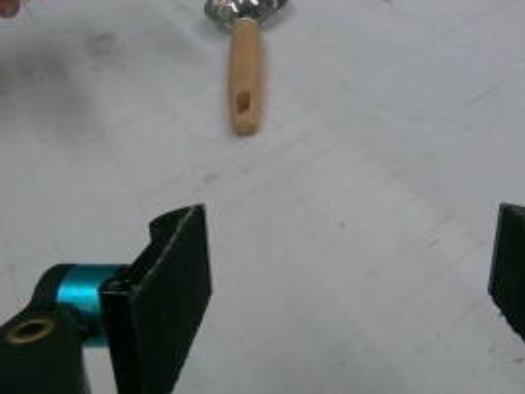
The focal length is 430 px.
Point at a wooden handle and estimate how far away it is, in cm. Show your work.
Pixel: (246, 54)
Endpoints: (231, 76), (262, 76)
Span in pixels = 262 - 231 = 31 px
True span ≈ 2.1 cm
Distance = focal length · true span / span in pixels = 430 · 2.1 / 31 = 29.1 cm
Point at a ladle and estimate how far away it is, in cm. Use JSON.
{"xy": [246, 2], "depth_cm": 37.2}
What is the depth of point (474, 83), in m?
0.269
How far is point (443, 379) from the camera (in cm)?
15.6
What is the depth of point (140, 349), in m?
0.067
